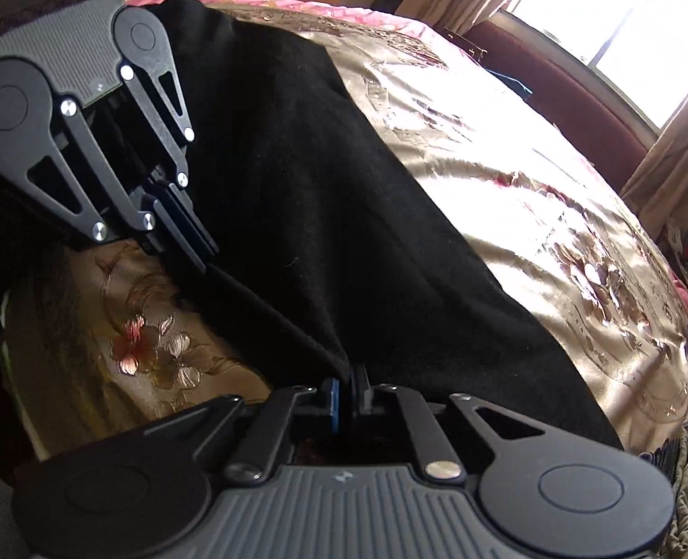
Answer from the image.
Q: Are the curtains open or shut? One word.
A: Open
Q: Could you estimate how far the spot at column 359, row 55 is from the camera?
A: 44.7 cm
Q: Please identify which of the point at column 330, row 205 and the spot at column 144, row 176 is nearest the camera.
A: the spot at column 144, row 176
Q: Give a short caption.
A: Grippers handling black cloth
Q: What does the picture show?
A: Two grippers are at a piece of black fabric lying on a shiny, floral-patterned cover, with a bright window and curtains behind.
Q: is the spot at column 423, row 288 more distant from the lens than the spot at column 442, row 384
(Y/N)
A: Y
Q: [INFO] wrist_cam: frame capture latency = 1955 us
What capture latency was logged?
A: The logged capture latency was 1955 us.
